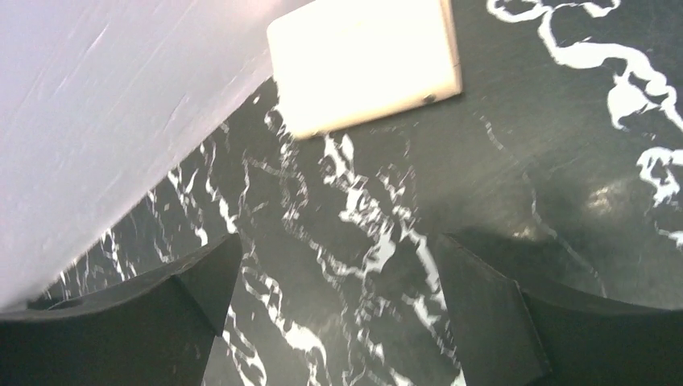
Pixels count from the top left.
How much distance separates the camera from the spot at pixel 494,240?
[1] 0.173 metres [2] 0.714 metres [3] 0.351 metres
[1]
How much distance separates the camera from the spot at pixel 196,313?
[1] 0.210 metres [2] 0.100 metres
[2]
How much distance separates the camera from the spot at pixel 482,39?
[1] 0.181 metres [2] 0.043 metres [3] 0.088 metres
[1]
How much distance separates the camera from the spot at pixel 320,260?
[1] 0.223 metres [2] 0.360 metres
[1]
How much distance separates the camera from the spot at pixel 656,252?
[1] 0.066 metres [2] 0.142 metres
[2]
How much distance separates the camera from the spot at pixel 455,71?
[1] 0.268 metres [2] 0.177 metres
[2]
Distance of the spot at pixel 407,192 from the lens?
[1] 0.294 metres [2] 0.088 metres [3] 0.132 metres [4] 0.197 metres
[4]
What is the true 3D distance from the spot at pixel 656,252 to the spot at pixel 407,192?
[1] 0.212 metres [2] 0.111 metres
[2]
